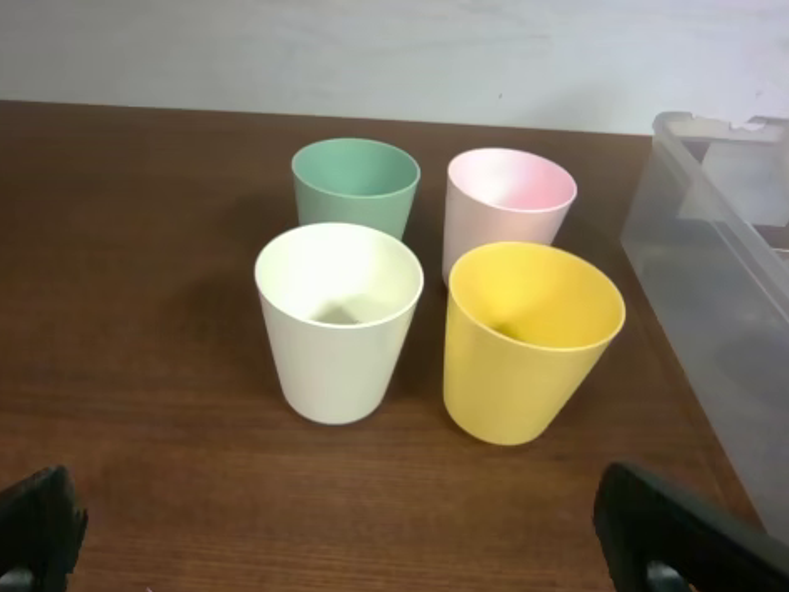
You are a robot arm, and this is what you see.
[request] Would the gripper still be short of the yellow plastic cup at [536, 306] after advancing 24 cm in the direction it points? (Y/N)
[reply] N.
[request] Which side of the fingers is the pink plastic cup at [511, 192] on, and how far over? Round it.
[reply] 11 cm to the right.
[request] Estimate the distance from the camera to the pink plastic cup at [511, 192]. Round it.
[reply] 36 cm.
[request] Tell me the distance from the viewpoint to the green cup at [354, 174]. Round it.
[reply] 37 cm.
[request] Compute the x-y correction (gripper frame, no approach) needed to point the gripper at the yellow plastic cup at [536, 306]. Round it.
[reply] 10 cm to the right; 6 cm down.
